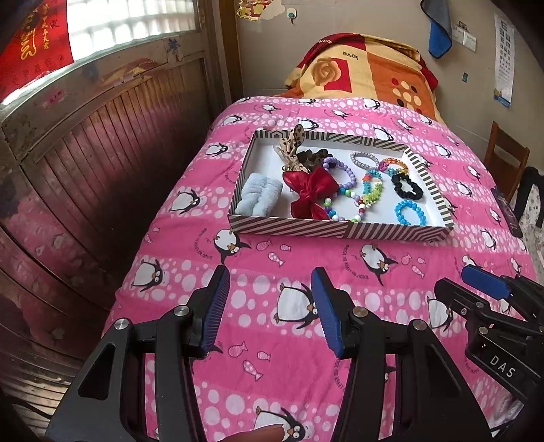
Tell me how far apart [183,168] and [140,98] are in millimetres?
264

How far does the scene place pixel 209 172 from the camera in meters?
0.349

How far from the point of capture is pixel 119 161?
320 millimetres

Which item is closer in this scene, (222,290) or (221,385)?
(222,290)

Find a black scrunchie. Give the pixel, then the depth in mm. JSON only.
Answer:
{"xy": [406, 185], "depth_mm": 323}

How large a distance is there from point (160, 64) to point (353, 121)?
494 mm

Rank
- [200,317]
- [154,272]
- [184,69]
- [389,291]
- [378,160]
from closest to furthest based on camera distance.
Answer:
[200,317] → [389,291] → [154,272] → [378,160] → [184,69]

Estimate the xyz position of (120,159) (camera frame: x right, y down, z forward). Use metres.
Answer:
(-0.292, -0.124, 0.323)

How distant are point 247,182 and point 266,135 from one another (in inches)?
6.58

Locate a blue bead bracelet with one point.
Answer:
(409,213)

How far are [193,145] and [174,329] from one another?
0.640m

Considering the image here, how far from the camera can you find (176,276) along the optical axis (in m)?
0.233

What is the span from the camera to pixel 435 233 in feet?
0.756

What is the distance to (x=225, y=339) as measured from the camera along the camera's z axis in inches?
7.47

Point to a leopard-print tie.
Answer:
[292, 146]

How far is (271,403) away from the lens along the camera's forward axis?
145mm

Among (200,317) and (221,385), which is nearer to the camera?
(200,317)

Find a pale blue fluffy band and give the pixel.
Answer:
[259,197]

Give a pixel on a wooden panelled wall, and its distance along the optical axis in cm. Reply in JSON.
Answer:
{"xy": [102, 163], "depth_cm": 27.7}

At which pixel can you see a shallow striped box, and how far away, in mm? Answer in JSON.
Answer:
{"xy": [289, 229], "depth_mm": 255}

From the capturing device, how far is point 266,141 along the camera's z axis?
398 millimetres

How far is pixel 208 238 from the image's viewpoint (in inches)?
10.74

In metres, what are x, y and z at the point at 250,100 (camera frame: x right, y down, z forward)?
(-0.055, -0.359, 0.540)
